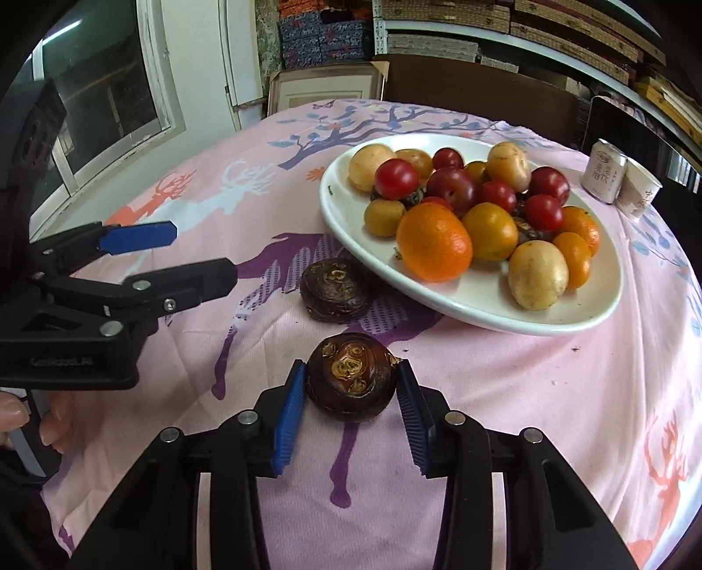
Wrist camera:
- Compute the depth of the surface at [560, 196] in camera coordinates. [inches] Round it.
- About 6 in
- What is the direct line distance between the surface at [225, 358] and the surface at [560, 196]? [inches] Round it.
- About 11 in
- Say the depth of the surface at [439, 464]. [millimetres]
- About 62 mm
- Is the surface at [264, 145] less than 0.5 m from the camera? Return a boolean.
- True
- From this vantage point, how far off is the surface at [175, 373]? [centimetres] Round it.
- About 14 cm
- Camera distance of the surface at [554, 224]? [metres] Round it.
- About 0.15 m
